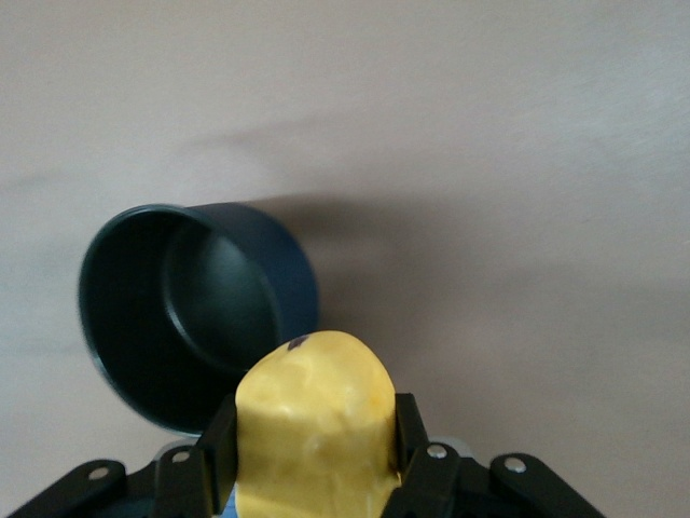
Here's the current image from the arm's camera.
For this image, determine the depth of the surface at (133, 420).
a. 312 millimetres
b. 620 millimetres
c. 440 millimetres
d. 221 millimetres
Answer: c. 440 millimetres
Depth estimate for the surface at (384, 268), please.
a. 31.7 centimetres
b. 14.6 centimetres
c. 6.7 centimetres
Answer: a. 31.7 centimetres
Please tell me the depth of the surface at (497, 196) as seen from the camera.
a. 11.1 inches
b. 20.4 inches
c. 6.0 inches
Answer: a. 11.1 inches
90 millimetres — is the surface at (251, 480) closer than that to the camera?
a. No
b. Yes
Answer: a. No
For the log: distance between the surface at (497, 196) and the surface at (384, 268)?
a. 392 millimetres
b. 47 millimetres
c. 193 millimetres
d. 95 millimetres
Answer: d. 95 millimetres
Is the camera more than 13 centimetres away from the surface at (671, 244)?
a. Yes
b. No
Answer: a. Yes
